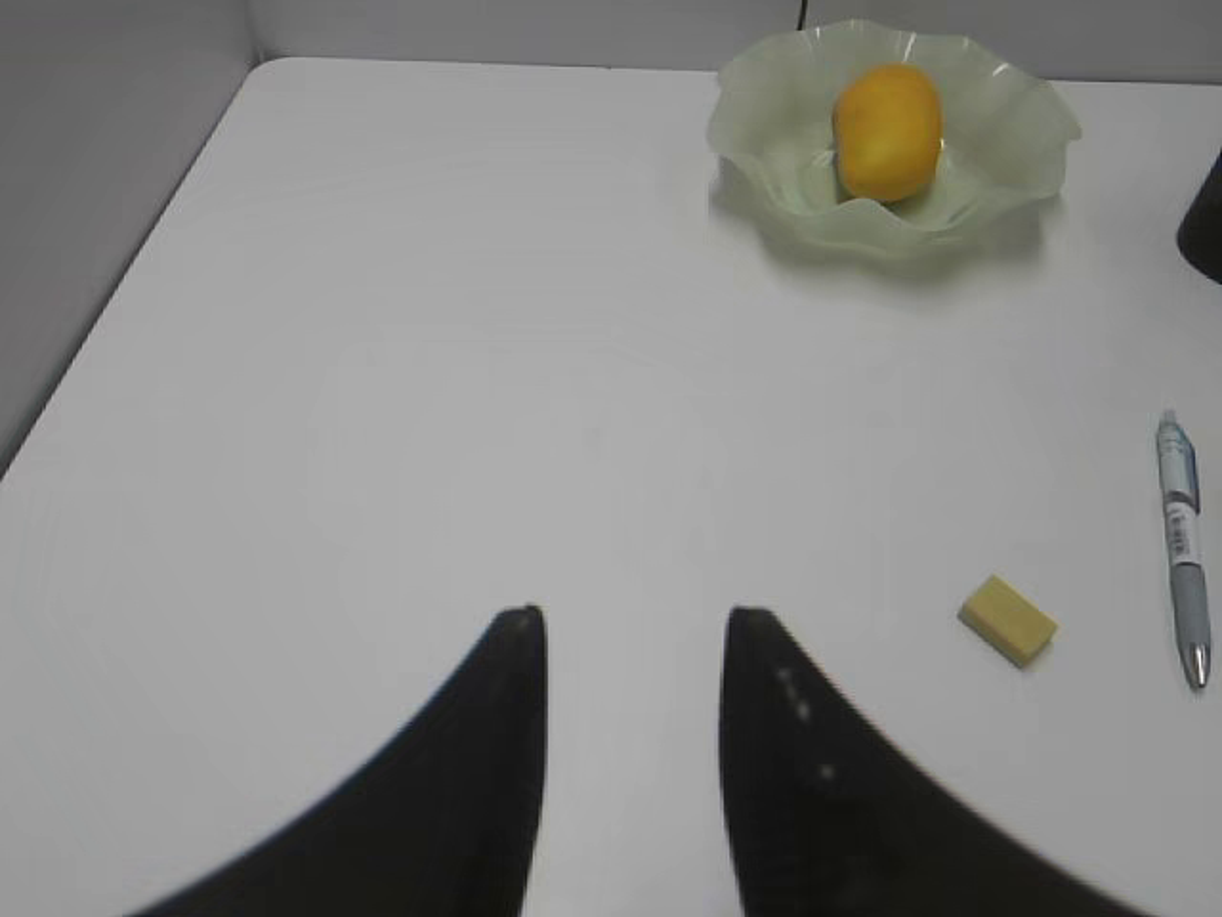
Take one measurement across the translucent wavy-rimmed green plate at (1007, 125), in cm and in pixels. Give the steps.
Real span ≈ 19.7 cm
Edges: (713, 113), (1063, 169)
Apparent span = sqrt((1063 - 713)^2 + (169 - 113)^2) = 354 px
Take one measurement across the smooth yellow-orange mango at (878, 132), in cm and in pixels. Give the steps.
Real span ≈ 6.0 cm
Edges: (835, 132), (940, 132)
Apparent span = 940 - 835 = 105 px
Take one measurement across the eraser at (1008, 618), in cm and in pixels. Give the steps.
Real span ≈ 2.3 cm
Edges: (989, 643), (1024, 600)
Apparent span = sqrt((1024 - 989)^2 + (643 - 600)^2) = 55 px
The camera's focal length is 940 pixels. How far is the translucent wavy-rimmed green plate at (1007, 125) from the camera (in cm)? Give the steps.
Depth = focal length * real span / apparent span = 940 * 19.7 / 354 = 52.3 cm
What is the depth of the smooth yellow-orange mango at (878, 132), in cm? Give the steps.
Depth = focal length * real span / apparent span = 940 * 6.0 / 105 = 53.7 cm
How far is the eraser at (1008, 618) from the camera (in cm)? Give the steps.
Depth = focal length * real span / apparent span = 940 * 2.3 / 55 = 39.3 cm
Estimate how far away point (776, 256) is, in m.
0.548
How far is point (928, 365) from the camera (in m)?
0.490
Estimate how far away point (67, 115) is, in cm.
48.3
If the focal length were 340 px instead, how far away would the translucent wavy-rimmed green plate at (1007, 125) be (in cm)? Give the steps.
Depth = focal length * real span / apparent span = 340 * 19.7 / 354 = 18.9 cm
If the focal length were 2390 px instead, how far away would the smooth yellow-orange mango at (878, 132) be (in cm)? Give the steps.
Depth = focal length * real span / apparent span = 2390 * 6.0 / 105 = 136.6 cm
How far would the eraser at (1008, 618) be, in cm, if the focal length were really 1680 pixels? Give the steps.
Depth = focal length * real span / apparent span = 1680 * 2.3 / 55 = 70.3 cm
